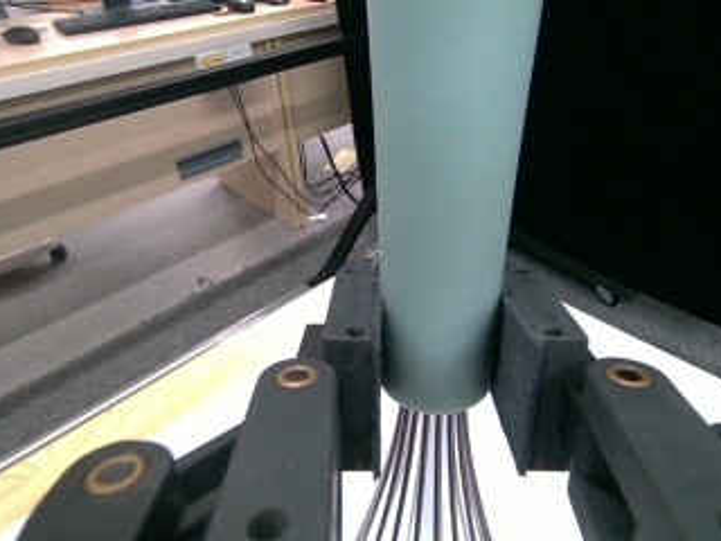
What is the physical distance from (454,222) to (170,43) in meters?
1.37

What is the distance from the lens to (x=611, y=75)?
40.90 inches

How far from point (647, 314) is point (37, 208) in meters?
1.68

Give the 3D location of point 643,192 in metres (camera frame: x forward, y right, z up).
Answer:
(1.135, 0.677, 0.186)

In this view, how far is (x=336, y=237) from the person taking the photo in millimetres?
1783

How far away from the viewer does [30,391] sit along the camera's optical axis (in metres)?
1.32

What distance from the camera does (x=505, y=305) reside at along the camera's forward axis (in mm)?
90

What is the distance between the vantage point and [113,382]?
4.342 feet

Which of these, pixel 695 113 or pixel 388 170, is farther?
pixel 695 113

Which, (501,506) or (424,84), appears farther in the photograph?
(501,506)

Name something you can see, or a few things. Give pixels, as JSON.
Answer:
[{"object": "wires", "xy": [426, 479]}]

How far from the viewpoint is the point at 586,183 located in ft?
4.04

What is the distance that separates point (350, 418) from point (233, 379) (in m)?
0.45

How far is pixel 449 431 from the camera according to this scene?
0.09 m

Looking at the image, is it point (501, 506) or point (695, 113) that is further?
point (695, 113)

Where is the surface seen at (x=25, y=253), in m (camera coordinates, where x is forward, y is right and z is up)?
(1.644, -1.096, 0.056)

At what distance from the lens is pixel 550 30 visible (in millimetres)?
1080

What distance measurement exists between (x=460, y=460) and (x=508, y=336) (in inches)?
1.00
